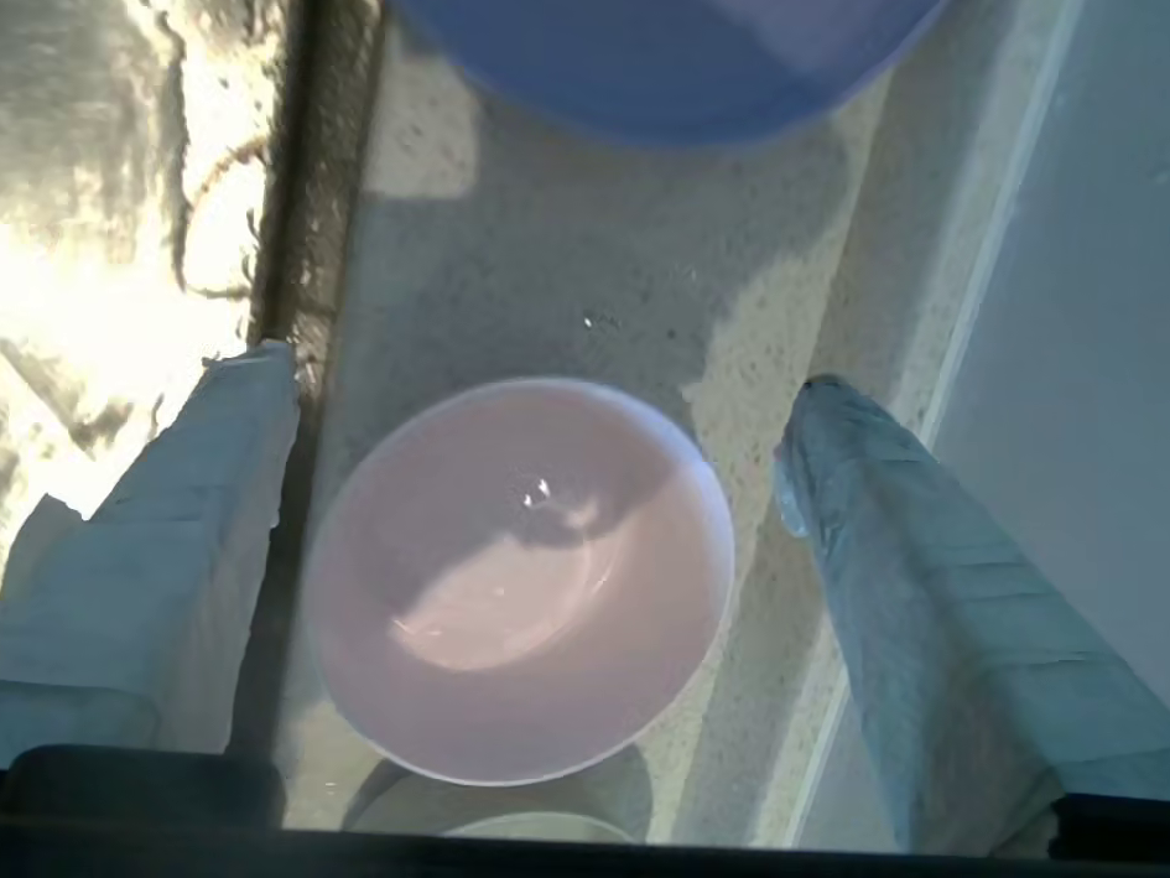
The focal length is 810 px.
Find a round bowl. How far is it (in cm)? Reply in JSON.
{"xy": [521, 582], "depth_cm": 26.9}
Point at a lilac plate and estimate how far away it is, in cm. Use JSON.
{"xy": [664, 48], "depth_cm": 21.4}
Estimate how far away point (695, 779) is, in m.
0.292
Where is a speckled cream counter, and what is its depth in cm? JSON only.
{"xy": [563, 273], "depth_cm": 24.5}
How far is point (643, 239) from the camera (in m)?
0.247
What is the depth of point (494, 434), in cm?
24.5
